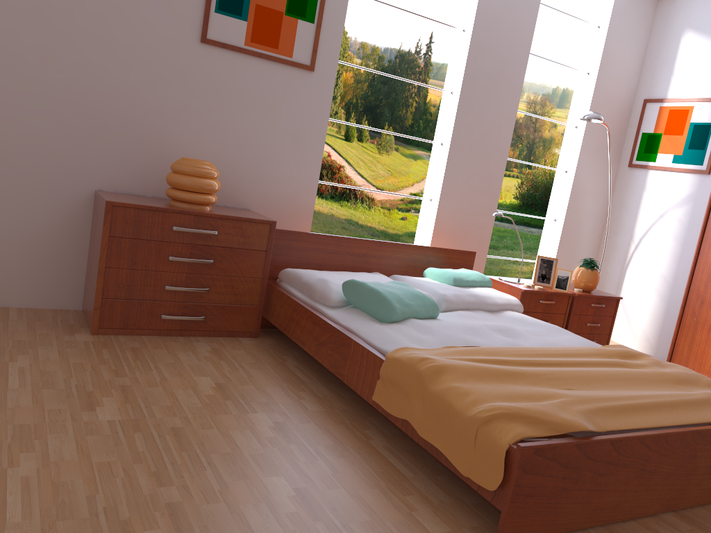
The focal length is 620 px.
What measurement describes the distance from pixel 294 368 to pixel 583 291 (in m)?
2.15

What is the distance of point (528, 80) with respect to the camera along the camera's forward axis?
632cm

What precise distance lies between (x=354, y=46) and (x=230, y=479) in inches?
190

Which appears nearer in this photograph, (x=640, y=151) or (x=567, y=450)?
(x=567, y=450)

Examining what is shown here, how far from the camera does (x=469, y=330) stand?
9.26ft

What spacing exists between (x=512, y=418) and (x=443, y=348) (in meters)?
0.63

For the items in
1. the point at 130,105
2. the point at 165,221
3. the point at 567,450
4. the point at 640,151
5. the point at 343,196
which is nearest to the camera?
the point at 567,450

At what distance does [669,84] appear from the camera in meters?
4.51

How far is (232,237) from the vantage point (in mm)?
3029

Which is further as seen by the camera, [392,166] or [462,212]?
[392,166]

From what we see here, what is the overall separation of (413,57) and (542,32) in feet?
4.58

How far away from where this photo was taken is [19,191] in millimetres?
2904

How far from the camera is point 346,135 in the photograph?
19.5 feet

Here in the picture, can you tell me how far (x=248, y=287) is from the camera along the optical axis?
3.13 meters

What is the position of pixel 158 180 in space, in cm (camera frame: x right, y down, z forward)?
(-102, -45, 320)

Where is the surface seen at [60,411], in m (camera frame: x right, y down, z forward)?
(-0.97, 0.48, 2.02)

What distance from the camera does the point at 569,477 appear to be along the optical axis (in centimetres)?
177

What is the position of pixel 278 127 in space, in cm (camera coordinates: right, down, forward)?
(-43, -78, 344)

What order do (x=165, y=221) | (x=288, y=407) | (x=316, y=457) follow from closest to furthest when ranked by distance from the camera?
1. (x=316, y=457)
2. (x=288, y=407)
3. (x=165, y=221)

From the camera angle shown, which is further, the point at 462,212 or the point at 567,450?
the point at 462,212

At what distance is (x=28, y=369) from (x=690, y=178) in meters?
4.22

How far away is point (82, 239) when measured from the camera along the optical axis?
3084mm

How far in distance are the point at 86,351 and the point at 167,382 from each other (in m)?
0.44
